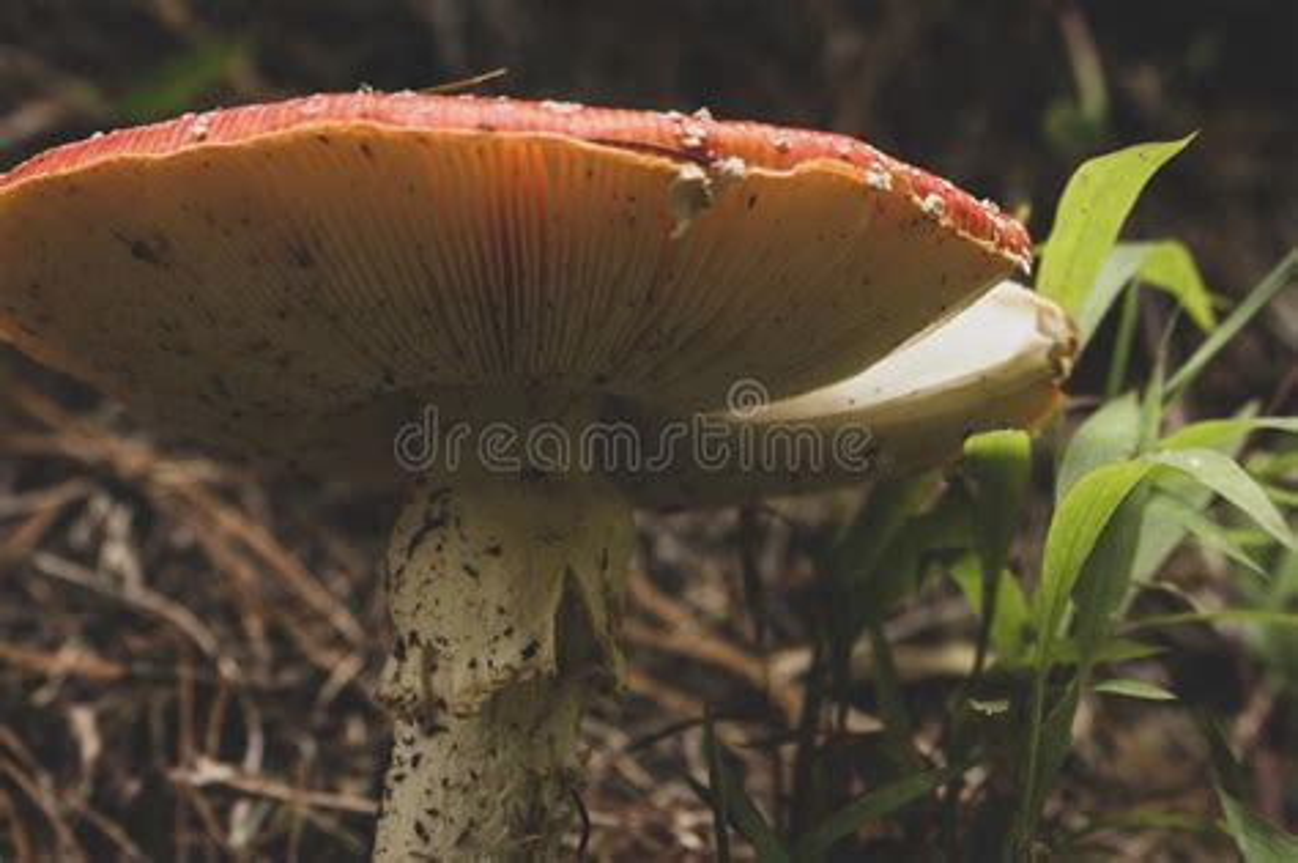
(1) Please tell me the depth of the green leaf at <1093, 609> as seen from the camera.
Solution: 0.272 metres.
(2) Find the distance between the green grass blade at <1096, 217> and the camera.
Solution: 0.291 metres.
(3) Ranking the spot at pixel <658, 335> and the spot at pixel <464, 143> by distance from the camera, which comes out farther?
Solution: The spot at pixel <658, 335>.
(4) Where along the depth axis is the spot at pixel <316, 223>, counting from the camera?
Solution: 0.239 metres.
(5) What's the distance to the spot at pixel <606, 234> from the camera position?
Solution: 0.238 metres.
